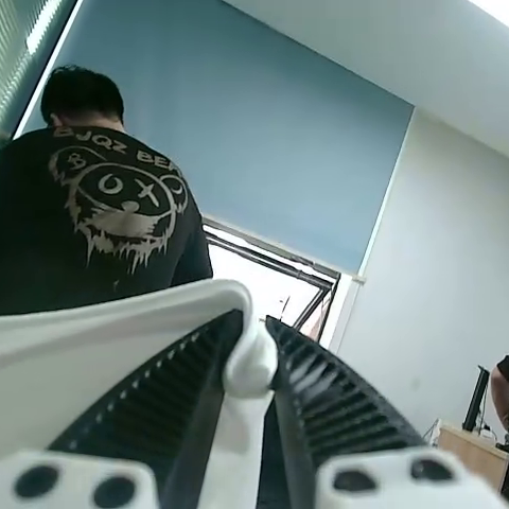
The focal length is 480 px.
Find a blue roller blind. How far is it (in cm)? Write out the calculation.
Position in the image: (269, 139)
Edge pixels: (71, 29), (381, 199)
Span in the image = √((381 - 71)² + (199 - 29)²) = 354 px
True span ≈ 140.9 cm
Depth = focal length × true span / span in the image = 480 × 140.9 / 354 = 191.1 cm
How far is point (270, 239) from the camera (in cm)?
196.4
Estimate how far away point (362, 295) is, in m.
2.08
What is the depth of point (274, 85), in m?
2.01
